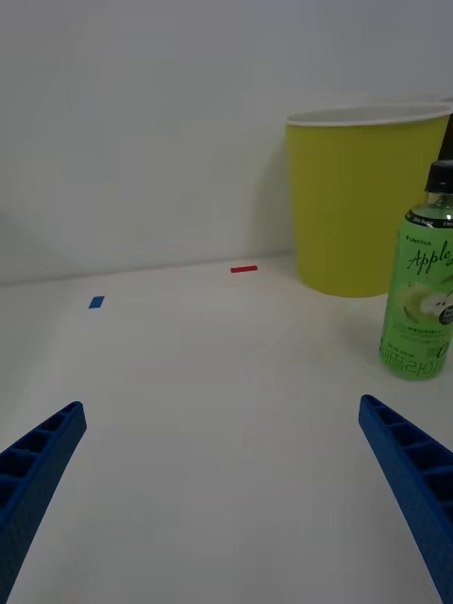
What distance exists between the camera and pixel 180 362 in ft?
1.46

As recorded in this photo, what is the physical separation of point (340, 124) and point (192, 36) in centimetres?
25.9

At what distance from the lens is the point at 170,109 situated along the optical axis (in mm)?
544

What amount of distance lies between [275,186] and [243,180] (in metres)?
0.05

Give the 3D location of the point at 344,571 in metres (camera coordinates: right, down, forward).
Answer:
(0.075, 0.168, 0.230)

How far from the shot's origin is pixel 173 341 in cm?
48.5

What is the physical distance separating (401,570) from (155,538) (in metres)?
0.16

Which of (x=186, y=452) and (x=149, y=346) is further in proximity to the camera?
(x=149, y=346)

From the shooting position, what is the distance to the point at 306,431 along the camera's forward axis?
0.33 metres

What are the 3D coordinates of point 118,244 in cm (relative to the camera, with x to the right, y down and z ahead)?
(-18.9, -10.5, 65.6)

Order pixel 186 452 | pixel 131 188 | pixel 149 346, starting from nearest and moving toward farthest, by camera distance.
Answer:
pixel 186 452 < pixel 149 346 < pixel 131 188

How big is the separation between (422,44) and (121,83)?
0.43 metres

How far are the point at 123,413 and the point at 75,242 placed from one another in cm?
38.5

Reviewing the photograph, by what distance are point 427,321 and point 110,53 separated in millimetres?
523

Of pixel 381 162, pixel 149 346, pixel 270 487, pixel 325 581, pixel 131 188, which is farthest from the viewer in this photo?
pixel 131 188

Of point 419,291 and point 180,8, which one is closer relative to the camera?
point 419,291

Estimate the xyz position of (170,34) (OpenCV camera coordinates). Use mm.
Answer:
(-74, -365, 497)

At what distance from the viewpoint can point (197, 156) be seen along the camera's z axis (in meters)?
0.58

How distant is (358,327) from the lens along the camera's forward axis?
1.530ft

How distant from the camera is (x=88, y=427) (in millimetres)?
367

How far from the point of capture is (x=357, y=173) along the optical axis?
0.42m

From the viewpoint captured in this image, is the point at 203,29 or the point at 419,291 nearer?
the point at 419,291

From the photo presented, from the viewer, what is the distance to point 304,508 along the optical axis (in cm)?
27.0
